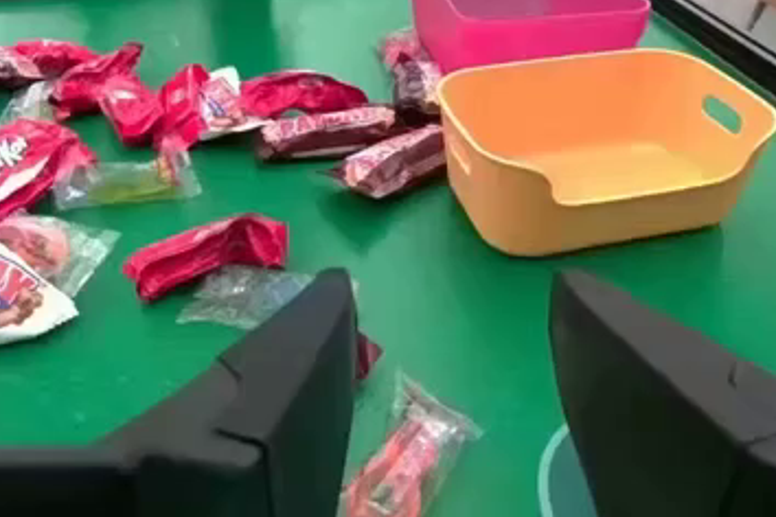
Prompt: Splitting the image down the middle, would the left piece hold less or more of the red wrapper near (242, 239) than the right piece?
Response: More

Prompt: To back away from the red wrapper, should the gripper move toward the left or right side of the image?
Response: Right

